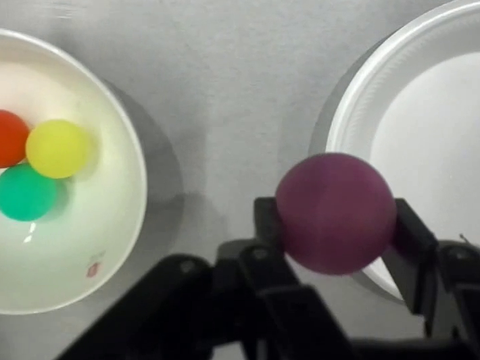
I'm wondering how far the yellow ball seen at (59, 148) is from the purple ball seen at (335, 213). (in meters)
0.226
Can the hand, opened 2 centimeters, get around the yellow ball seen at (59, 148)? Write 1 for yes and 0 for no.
0
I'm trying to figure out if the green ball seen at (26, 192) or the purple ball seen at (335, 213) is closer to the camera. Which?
purple ball
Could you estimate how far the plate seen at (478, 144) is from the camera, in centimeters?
35.4
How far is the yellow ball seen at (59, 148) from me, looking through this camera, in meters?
0.322
